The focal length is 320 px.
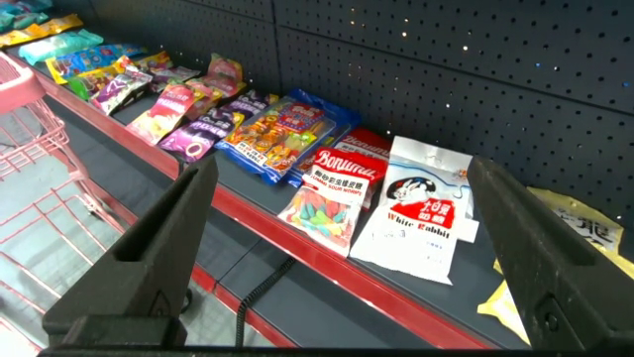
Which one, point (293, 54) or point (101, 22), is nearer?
point (293, 54)

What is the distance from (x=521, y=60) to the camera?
453mm

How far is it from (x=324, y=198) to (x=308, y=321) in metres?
0.44

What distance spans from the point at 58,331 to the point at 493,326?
44.7cm

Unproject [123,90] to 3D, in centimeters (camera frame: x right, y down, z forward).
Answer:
(-45.9, -20.9, 76.6)

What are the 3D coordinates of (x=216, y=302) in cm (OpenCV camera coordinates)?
(-28.8, 34.8, 92.5)

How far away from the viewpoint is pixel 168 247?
0.291 feet

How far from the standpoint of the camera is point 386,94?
0.61 metres

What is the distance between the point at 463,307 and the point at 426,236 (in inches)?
3.80

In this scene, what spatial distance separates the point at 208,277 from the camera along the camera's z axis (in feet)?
2.94

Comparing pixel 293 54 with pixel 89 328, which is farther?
pixel 293 54

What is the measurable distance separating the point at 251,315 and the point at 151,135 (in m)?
0.50

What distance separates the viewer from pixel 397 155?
535 millimetres

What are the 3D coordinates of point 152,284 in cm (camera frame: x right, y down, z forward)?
(-4.0, 2.5, 7.9)

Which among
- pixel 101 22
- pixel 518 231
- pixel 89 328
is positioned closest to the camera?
pixel 89 328

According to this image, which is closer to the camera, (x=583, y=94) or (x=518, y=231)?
(x=518, y=231)

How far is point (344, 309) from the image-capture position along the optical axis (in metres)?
0.82

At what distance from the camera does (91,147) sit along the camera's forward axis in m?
1.31

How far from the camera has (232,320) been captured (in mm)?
893

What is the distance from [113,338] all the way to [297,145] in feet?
1.77

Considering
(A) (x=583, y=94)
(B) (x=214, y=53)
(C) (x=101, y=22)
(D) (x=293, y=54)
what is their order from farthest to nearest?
(C) (x=101, y=22), (B) (x=214, y=53), (D) (x=293, y=54), (A) (x=583, y=94)

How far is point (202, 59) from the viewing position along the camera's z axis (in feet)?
2.90

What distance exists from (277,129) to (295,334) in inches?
19.62
